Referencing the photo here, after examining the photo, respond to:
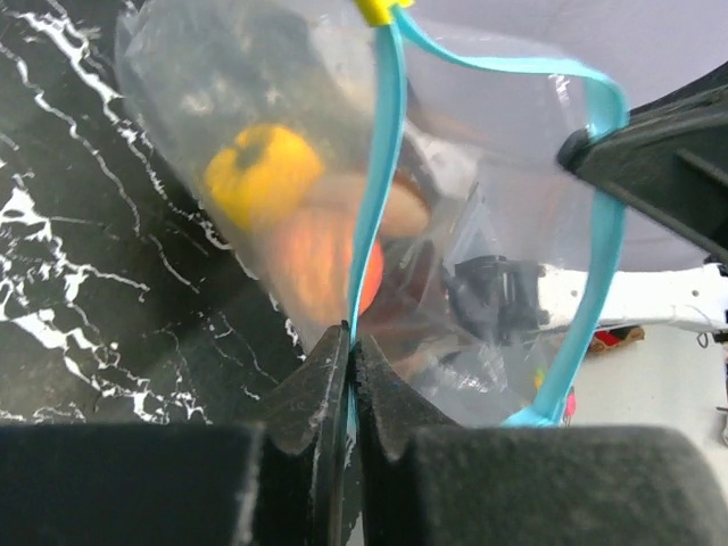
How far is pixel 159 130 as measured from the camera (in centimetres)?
34.5

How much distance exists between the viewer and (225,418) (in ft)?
1.184

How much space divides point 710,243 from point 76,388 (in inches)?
12.82

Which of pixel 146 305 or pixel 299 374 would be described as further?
pixel 146 305

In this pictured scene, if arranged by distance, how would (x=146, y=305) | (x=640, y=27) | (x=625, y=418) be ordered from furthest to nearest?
(x=625, y=418)
(x=640, y=27)
(x=146, y=305)

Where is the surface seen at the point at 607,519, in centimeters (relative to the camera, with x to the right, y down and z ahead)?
(1.5, 1.5, 3.0)

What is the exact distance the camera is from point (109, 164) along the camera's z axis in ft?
1.042

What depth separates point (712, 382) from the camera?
2.492m

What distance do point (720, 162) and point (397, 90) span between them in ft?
0.421

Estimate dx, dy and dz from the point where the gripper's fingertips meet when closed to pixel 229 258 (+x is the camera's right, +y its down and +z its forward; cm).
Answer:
(-10.1, -3.1, 23.4)

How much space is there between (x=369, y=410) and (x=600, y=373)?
3111 millimetres

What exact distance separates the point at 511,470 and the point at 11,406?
0.305m

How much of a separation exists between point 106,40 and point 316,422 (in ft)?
1.145

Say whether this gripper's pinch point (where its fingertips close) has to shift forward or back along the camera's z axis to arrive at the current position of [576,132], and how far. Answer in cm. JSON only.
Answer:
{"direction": "forward", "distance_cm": 2.4}

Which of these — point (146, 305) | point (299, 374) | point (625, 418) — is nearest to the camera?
point (299, 374)

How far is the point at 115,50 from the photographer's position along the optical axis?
1.085 ft

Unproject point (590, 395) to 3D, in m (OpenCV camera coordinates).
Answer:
(1.272, 0.686, 2.753)

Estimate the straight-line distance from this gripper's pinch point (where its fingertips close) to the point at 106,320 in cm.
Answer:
21.9

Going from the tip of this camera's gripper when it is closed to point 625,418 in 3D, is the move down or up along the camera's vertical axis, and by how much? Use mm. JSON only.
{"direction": "down", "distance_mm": 737}

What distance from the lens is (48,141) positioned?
0.949ft

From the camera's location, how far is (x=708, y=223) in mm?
187

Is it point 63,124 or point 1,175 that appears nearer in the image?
point 1,175

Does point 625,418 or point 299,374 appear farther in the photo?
point 625,418

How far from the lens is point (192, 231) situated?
0.360 meters

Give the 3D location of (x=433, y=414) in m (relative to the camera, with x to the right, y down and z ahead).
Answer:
(0.011, 0.023, 0.081)

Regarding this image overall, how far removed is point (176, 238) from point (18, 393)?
137 millimetres

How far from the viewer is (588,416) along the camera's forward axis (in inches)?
104.61
